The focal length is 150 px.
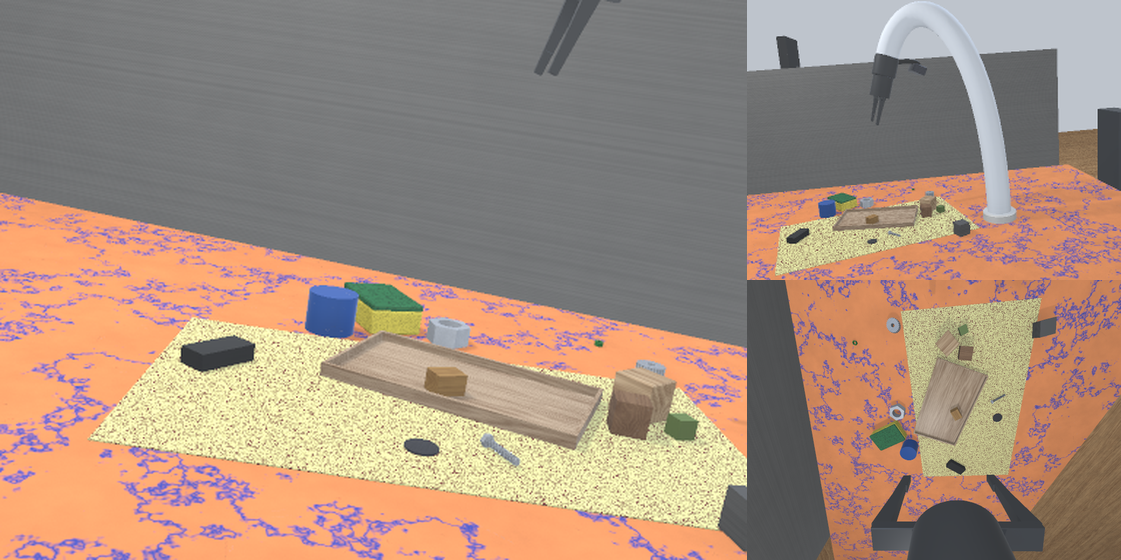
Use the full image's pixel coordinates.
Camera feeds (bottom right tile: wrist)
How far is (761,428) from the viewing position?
1.450 ft

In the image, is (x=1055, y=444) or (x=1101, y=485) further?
(x=1101, y=485)

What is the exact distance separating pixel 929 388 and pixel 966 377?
0.10 metres

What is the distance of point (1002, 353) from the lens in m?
0.36

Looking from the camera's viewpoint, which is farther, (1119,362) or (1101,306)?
(1119,362)

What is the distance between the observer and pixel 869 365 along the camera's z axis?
1.266 ft

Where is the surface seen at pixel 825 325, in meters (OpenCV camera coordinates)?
(-0.249, -0.216, 0.351)

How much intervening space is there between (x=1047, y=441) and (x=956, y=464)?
0.28 m

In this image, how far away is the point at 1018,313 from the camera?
326mm

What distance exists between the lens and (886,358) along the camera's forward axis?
0.38 metres

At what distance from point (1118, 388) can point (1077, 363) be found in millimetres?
140

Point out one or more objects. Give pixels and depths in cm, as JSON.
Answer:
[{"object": "bolt", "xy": [998, 398], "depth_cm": 40.3}, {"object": "cube", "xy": [966, 353], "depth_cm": 33.8}, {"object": "cylinder", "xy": [909, 450], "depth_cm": 44.7}, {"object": "nut", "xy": [896, 415], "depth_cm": 43.3}, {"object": "tray", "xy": [947, 397], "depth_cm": 41.0}, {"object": "block", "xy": [956, 413], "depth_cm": 41.1}]

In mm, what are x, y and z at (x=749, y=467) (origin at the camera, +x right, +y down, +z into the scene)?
(-519, 134, 430)

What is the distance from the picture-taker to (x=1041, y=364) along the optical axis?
369 millimetres

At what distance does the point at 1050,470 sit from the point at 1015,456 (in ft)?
0.46

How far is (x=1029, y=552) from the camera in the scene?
1859 mm

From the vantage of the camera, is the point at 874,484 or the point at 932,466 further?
the point at 874,484

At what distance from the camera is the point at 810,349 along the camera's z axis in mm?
374
